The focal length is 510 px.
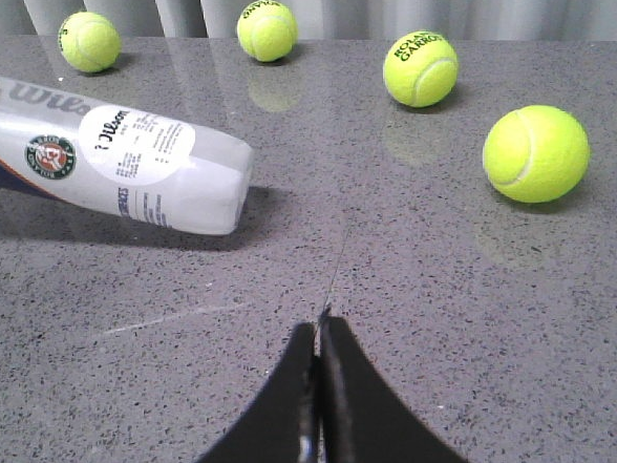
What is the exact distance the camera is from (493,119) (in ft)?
1.46

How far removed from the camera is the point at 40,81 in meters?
0.64

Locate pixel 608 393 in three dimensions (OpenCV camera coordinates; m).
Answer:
(0.141, 0.076, 0.243)

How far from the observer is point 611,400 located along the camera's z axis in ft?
0.79

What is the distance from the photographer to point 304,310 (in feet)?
0.99

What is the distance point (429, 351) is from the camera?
10.71 inches

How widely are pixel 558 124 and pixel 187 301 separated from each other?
0.26 m

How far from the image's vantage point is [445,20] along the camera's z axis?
58.0cm

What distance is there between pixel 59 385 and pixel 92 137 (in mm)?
144

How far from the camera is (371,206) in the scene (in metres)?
0.37

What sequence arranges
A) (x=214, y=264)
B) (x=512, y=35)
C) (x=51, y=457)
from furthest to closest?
(x=512, y=35) > (x=214, y=264) > (x=51, y=457)

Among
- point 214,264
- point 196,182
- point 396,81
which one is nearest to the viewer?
point 196,182

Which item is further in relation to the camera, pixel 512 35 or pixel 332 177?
pixel 512 35

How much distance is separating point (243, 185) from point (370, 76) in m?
0.27

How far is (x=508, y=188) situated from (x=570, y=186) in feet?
0.12

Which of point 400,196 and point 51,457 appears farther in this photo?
point 400,196

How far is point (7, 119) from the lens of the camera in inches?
12.44

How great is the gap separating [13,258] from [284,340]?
0.717 feet

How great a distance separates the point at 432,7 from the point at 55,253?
18.03 inches

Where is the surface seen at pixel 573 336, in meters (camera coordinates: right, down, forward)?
(0.138, 0.055, 0.269)

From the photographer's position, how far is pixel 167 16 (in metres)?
0.68

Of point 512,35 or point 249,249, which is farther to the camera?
point 512,35

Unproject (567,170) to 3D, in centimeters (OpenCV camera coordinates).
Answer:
(16.3, -3.8, 32.2)
